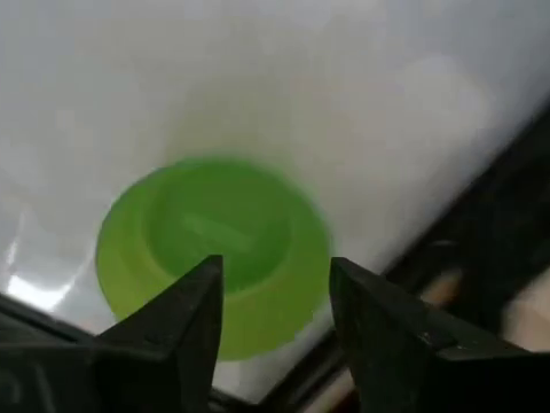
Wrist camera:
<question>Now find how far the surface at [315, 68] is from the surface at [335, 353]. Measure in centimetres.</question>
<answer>18.0 cm</answer>
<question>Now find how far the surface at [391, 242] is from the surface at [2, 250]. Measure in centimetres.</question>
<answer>25.0 cm</answer>
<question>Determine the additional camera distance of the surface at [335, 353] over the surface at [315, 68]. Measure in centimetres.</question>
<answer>5.3 cm</answer>
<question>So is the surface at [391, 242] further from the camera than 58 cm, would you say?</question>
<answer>no</answer>
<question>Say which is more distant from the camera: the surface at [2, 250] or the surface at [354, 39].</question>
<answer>the surface at [2, 250]</answer>
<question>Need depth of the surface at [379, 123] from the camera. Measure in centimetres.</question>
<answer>20.9 cm</answer>
